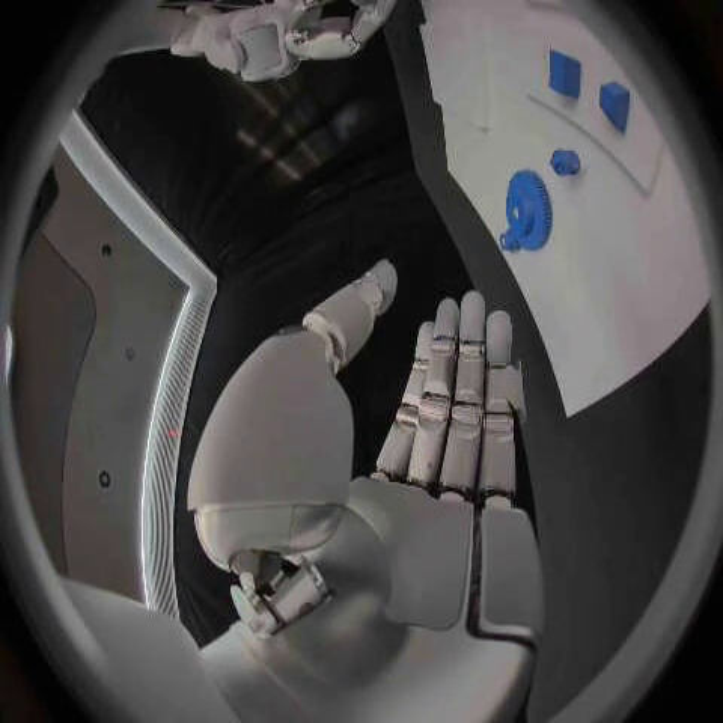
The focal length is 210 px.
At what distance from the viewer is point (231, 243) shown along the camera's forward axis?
50.87 inches

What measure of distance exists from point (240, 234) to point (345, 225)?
0.882 meters

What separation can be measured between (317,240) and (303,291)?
0.925 ft

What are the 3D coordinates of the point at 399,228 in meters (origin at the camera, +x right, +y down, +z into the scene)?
(0.169, -0.507, 0.885)

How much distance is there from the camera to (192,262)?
3.829 feet

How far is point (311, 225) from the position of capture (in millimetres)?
1122

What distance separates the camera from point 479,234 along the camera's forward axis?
0.923 ft

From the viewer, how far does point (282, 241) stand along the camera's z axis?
46.39 inches

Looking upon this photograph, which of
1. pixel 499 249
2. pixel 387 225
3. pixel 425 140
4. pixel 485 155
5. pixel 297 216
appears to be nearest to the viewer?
pixel 485 155

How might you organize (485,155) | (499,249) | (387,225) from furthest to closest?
(387,225) → (499,249) → (485,155)

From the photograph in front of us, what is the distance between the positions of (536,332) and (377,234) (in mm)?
877

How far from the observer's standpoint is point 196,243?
1.185 m

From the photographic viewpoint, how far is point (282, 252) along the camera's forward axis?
114.0 cm

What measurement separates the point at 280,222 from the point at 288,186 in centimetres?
20.9

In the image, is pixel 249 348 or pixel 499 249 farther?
pixel 249 348

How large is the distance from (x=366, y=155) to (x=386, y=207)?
33.8 centimetres

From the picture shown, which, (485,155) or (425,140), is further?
(425,140)

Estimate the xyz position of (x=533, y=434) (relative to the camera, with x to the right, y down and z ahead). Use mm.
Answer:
(246, 85, 229)

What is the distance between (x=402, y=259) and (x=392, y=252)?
2.54 inches

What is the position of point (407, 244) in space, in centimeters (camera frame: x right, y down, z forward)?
(19.2, -41.8, 84.4)

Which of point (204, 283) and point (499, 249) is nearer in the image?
point (499, 249)

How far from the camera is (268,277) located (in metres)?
1.117

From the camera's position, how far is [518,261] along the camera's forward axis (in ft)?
0.602
